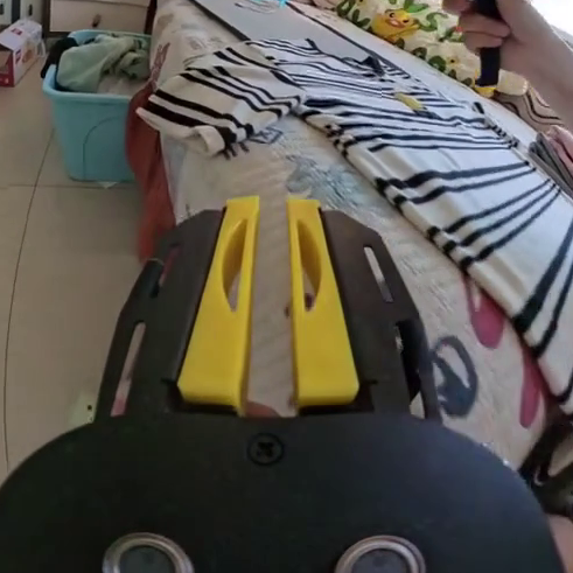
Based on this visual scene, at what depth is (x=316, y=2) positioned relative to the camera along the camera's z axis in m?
1.663

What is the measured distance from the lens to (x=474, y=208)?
0.317 meters

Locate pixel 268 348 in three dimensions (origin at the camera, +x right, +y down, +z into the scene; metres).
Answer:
(-0.011, 0.040, 0.213)

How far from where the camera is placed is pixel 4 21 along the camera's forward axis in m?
0.971

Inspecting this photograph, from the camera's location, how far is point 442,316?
0.205 meters

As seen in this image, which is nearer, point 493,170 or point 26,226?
point 493,170

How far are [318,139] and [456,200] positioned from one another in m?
0.163

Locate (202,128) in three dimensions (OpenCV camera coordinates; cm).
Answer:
(-8.0, -14.5, 27.6)

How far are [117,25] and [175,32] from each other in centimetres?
126.2

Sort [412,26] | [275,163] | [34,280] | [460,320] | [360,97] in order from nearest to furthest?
[460,320], [275,163], [360,97], [34,280], [412,26]

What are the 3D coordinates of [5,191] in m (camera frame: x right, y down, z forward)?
(-0.809, -0.210, 0.706)

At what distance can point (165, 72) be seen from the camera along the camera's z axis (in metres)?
0.490

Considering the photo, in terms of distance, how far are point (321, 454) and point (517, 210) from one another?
0.451 m

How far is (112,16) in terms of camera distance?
1.187 metres

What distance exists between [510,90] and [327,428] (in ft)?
7.025

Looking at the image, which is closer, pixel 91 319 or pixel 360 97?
pixel 360 97

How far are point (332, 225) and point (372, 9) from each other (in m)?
2.106

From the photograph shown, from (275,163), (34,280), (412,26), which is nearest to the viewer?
(275,163)

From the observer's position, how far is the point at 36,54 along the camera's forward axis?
1080 millimetres

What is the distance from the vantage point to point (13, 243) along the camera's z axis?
0.646 m

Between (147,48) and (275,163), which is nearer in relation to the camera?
(275,163)

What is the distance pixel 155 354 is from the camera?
73mm

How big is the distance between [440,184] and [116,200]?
0.864 m
